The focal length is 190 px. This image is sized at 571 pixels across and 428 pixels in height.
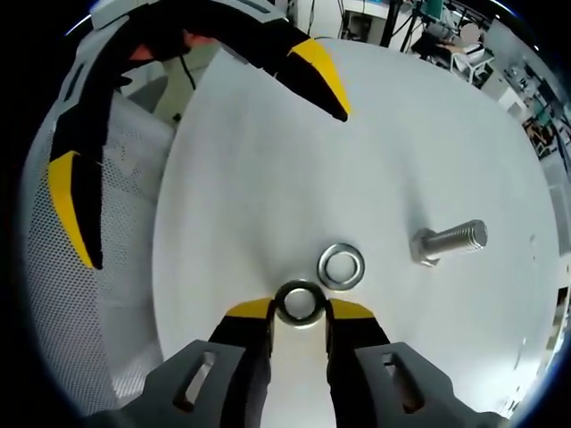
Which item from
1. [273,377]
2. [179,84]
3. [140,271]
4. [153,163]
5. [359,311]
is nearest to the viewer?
[359,311]

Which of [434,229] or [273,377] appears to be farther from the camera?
[434,229]

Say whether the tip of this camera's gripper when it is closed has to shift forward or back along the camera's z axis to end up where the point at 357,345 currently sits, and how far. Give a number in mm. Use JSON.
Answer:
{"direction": "back", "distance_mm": 66}

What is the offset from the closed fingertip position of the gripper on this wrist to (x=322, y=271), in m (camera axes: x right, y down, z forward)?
(0.016, -0.024, 0.003)

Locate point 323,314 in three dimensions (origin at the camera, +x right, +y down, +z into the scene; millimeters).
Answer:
(21, 68, 121)

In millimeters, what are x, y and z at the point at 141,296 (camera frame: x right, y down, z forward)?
(-143, 74, 123)

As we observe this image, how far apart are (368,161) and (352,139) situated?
0.027 meters

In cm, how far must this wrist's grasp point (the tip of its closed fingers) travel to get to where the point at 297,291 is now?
1.2

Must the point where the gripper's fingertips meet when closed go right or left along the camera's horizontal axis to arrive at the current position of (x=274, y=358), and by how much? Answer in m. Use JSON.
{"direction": "left", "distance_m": 0.018}

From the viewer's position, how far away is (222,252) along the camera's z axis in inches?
5.32

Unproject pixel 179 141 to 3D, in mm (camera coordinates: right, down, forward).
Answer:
(-124, -84, 167)

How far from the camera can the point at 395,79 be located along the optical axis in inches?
7.88

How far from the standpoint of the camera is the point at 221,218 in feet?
0.468

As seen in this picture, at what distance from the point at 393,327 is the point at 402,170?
0.138 m

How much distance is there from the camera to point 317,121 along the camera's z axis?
16.9cm

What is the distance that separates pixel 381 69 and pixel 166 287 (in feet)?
1.295

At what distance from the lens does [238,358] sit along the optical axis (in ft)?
0.169

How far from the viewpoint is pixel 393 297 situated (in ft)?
0.402

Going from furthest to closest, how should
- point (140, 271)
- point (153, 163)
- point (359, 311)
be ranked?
point (153, 163) → point (140, 271) → point (359, 311)

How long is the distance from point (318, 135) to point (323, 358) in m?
0.189

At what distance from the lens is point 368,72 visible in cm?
20.2

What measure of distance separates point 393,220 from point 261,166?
0.119 meters

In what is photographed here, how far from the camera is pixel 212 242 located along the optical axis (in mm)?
137

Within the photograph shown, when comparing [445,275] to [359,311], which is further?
[445,275]

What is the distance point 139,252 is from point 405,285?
0.236 metres

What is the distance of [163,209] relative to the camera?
146mm

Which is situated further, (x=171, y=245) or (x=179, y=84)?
(x=179, y=84)
